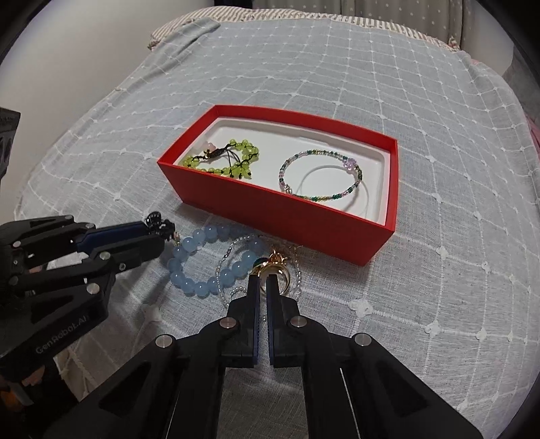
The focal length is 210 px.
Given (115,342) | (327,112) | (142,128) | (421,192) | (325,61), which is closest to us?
(115,342)

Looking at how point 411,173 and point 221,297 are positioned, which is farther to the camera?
point 411,173

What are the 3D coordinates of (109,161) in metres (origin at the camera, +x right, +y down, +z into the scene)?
(-0.265, -0.115, 0.268)

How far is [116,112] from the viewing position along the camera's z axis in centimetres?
40.9

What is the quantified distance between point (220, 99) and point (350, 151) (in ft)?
0.883

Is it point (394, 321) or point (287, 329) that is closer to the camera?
point (287, 329)

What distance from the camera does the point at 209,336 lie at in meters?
0.072

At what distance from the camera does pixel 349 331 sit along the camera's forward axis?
0.419ft

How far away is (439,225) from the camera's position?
16.1cm

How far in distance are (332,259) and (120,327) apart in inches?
7.72

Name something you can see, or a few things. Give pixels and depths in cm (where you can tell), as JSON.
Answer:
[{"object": "striped pillow", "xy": [215, 13]}, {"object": "clear bead chain", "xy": [229, 266]}, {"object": "blue bead bracelet", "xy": [202, 260]}, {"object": "white liner", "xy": [323, 159], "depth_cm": 16.5}, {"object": "pale grey bedspread", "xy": [405, 101], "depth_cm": 29.6}]

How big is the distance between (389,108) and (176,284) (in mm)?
413

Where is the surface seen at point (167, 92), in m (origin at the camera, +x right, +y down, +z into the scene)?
(-0.239, -0.340, 0.392)

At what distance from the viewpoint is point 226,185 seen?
0.461 feet

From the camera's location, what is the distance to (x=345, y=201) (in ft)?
0.475

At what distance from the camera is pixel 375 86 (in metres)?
0.326

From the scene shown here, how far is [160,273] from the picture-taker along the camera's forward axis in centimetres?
16.3

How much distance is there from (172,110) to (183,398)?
0.415 m
